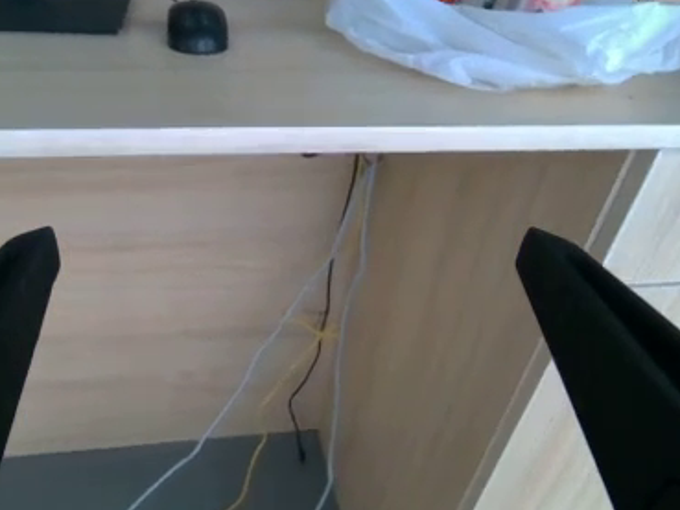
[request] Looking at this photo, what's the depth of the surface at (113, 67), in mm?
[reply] 415 millimetres.
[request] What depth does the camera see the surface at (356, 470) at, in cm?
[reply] 106.5 centimetres.
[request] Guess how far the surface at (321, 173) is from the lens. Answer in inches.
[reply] 35.9 inches.
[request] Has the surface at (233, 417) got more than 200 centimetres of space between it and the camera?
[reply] No.
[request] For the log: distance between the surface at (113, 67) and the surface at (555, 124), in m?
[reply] 0.307 metres.
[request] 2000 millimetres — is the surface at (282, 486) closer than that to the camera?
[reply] Yes.
